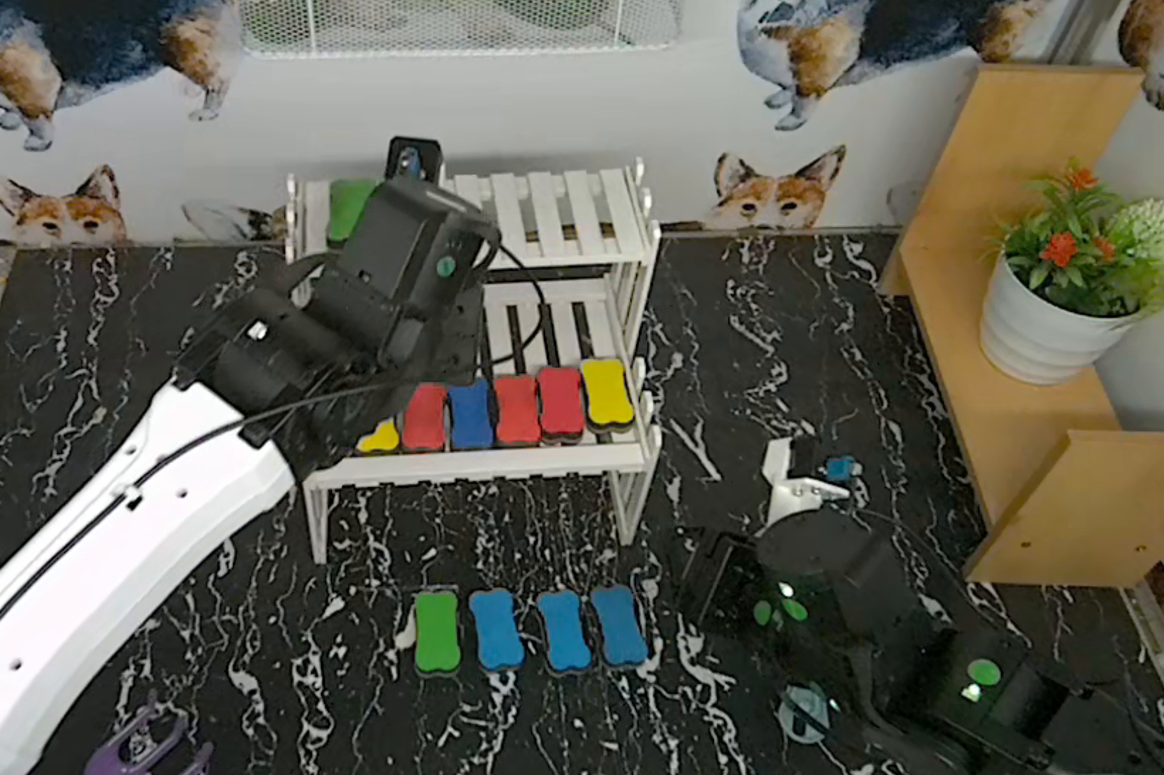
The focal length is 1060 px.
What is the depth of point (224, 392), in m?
0.482
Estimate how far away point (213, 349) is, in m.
0.495
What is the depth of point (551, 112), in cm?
114.2
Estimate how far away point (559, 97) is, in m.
1.136
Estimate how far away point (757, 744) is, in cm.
86.9
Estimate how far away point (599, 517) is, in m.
1.010
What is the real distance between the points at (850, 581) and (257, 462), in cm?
32.6
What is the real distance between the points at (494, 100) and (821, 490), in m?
0.594
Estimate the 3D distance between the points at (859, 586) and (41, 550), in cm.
41.2
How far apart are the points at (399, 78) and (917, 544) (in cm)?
68.6
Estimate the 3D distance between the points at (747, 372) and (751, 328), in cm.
6.2
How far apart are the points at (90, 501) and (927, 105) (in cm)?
103.6
